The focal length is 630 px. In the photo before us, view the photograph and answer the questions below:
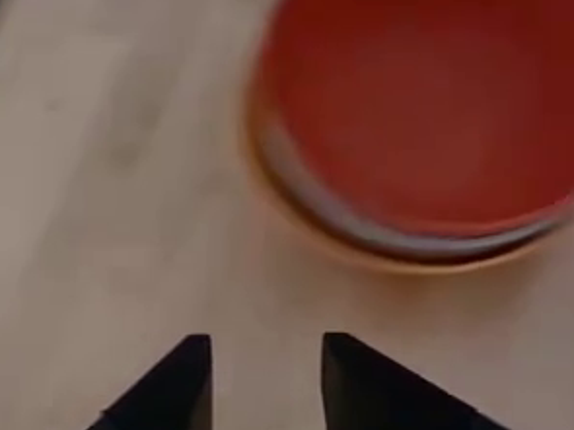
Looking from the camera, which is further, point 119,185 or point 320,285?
point 119,185

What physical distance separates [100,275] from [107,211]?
0.04 m

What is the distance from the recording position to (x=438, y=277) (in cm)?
32.7

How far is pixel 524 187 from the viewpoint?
27.1 cm

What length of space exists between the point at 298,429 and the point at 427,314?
85 mm

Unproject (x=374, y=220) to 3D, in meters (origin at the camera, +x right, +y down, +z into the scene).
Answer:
(0.033, 0.003, 0.250)

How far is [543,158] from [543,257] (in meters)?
0.07

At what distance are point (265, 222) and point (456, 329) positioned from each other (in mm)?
112

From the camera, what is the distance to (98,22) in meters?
0.43

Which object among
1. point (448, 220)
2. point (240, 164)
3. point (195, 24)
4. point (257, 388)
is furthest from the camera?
point (195, 24)

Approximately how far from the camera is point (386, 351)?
0.31m

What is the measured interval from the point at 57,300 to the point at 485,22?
0.859ft

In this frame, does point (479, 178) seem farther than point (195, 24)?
No

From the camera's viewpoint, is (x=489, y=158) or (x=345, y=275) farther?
(x=345, y=275)

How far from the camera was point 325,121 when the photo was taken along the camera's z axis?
0.29 metres

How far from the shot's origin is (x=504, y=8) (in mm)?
301

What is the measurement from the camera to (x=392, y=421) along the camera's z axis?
7.6 cm

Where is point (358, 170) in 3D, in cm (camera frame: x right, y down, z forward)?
(3.1, -2.0, 29.1)

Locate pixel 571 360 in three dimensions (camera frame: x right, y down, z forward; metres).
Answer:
(0.129, 0.068, 0.304)

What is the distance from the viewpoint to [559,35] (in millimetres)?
289

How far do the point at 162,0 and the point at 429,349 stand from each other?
0.931ft

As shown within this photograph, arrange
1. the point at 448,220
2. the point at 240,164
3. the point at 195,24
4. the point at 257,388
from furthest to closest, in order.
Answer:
the point at 195,24
the point at 240,164
the point at 257,388
the point at 448,220

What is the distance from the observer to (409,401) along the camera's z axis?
0.08m
